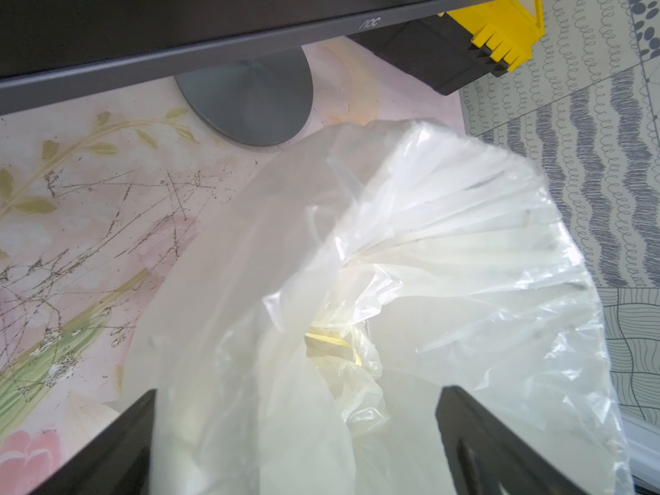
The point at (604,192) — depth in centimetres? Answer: About 58.0 centimetres
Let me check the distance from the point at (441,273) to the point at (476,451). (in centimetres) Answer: About 13.8 centimetres
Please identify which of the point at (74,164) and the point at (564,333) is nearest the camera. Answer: The point at (564,333)
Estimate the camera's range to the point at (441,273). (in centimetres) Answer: About 20.9 centimetres
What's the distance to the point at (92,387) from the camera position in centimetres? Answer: About 25.4 centimetres
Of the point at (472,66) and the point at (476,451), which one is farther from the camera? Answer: The point at (472,66)
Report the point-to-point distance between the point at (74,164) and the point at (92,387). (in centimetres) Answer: About 20.5 centimetres
